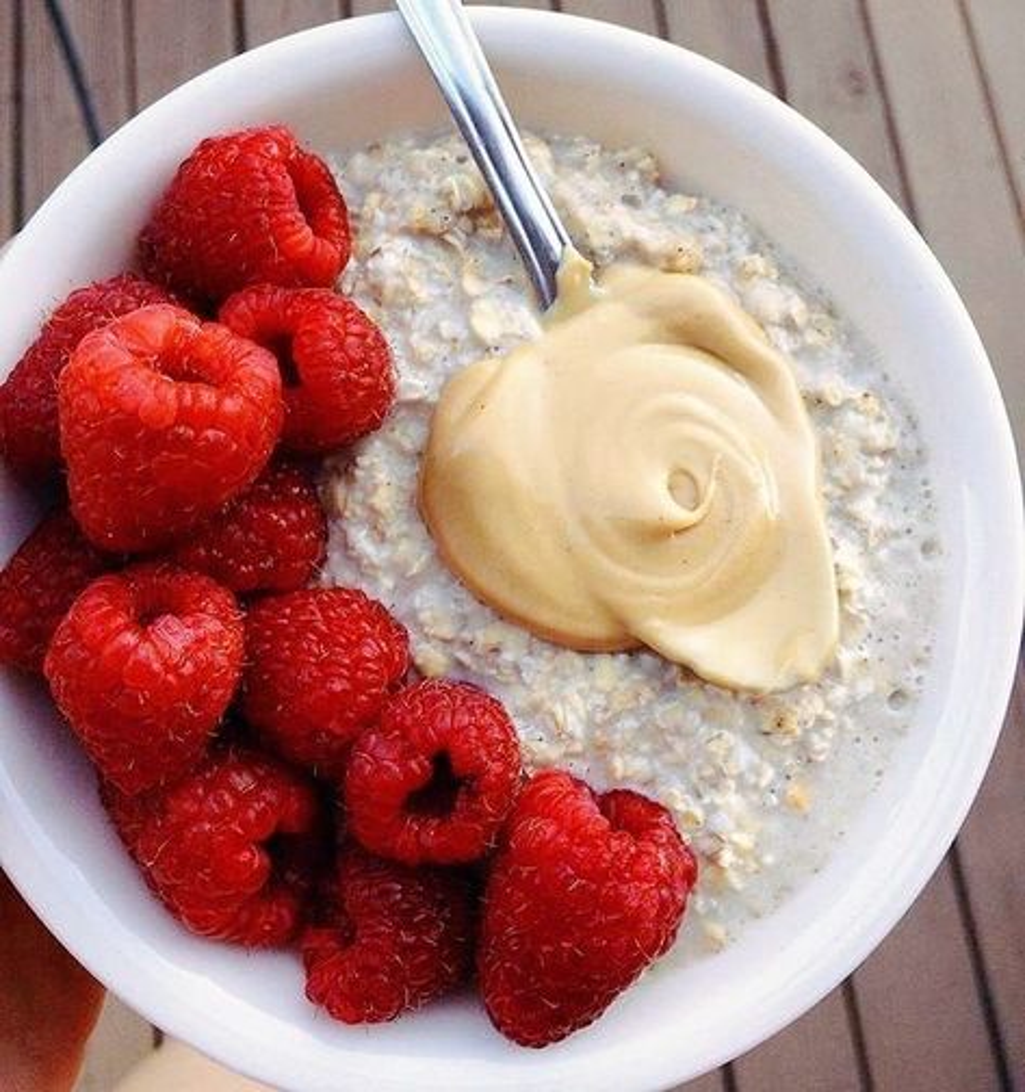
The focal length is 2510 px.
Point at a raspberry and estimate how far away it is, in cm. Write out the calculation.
Location: (577, 904)
Edge pixels: (516, 1041), (627, 791)
Span in the image = √((627 − 516)² + (1041 − 791)²) = 274 px
Real span ≈ 2.9 cm
Distance = focal length × real span ÷ span in the image = 2510 × 2.9 ÷ 274 = 26.6 cm
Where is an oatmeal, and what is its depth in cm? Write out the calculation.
Location: (644, 703)
Edge pixels: (410, 137), (833, 839)
Span in the image = √((833 − 410)² + (839 − 137)²) = 820 px
Real span ≈ 9.3 cm
Distance = focal length × real span ÷ span in the image = 2510 × 9.3 ÷ 820 = 28.5 cm
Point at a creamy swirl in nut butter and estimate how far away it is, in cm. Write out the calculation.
Location: (642, 484)
Edge pixels: (490, 358), (828, 657)
Span in the image = √((828 − 490)² + (657 − 358)²) = 451 px
Real span ≈ 5.0 cm
Distance = focal length × real span ÷ span in the image = 2510 × 5.0 ÷ 451 = 27.8 cm
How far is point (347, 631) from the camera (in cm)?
27.2
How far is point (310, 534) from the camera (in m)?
0.280
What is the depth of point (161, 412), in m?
0.255
